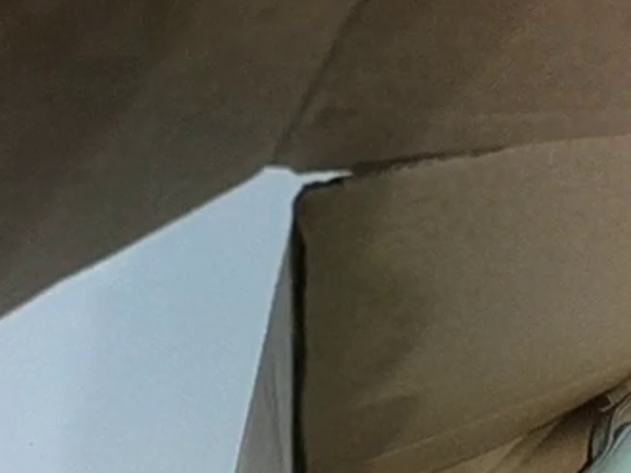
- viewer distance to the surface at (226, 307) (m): 0.319
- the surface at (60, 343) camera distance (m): 0.289
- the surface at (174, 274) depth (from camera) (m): 0.324
